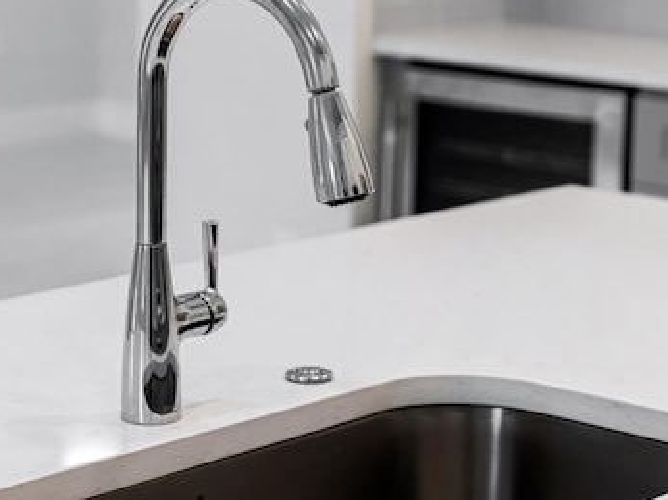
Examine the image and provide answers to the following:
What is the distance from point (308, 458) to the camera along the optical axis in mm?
1757

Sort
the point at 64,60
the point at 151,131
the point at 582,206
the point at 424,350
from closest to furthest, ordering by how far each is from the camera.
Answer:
1. the point at 151,131
2. the point at 424,350
3. the point at 582,206
4. the point at 64,60

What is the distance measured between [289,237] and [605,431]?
265 cm

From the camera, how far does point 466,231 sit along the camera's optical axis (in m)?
2.45

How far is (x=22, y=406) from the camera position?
1.70m

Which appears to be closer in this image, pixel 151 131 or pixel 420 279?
pixel 151 131

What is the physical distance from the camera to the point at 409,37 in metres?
4.26

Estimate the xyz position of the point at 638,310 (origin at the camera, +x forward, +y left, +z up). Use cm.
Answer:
(207, -33, -7)

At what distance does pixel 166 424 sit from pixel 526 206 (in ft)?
3.46

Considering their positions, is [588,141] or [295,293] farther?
[588,141]

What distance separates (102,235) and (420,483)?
2.28 metres

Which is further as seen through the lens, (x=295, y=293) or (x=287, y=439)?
(x=295, y=293)

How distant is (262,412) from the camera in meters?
1.71

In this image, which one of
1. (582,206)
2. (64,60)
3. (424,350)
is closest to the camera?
(424,350)

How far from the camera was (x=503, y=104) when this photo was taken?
408 cm

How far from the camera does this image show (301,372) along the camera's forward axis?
1830 millimetres

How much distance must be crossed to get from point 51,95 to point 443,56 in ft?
2.87

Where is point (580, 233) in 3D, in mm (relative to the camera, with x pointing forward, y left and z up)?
(2439, -315, 21)

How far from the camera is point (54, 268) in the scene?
155 inches

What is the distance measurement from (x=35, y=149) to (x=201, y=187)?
24.3 inches

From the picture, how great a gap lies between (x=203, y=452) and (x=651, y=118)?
92.2 inches

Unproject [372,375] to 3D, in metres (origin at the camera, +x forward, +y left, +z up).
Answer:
(1.83, -0.04, -0.12)

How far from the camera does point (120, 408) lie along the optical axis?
5.57ft
